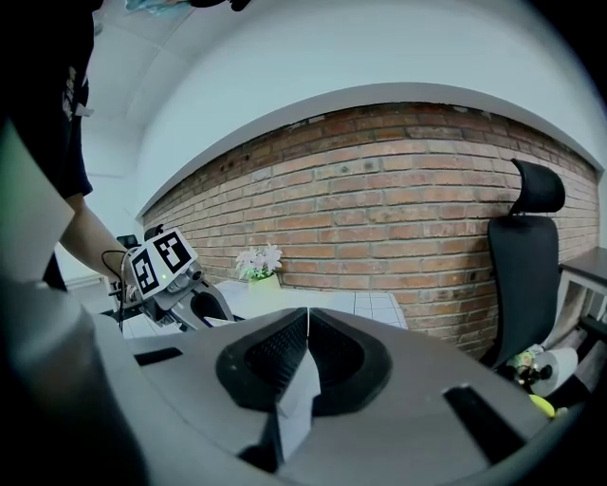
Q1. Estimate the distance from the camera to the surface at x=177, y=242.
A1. 17.8cm

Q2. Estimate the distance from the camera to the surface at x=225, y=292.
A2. 59.2cm

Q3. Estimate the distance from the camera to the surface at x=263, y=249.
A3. 64.9cm

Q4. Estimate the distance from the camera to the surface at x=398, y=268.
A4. 44.6cm

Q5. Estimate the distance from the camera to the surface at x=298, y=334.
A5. 8.3cm

